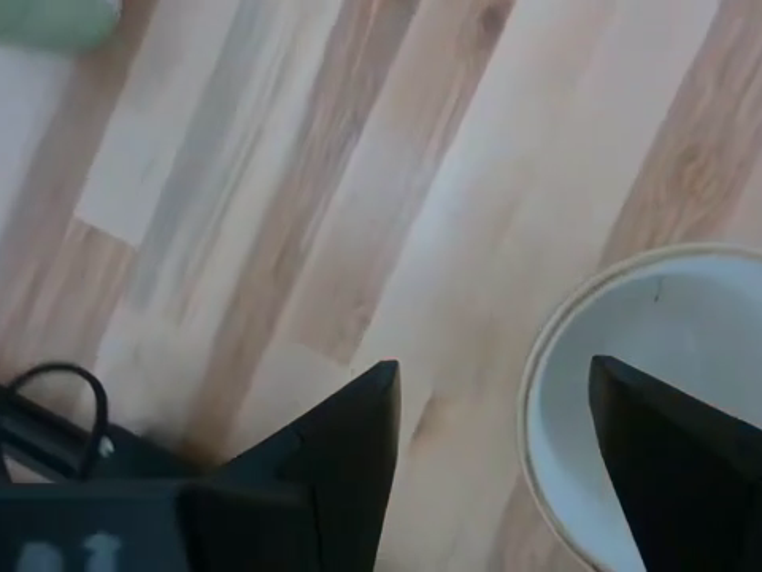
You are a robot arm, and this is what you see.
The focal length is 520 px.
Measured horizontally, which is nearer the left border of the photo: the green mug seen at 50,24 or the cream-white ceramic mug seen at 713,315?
The green mug

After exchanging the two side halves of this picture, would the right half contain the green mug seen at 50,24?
Yes

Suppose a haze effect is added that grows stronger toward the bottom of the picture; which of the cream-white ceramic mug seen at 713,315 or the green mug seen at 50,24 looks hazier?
The cream-white ceramic mug

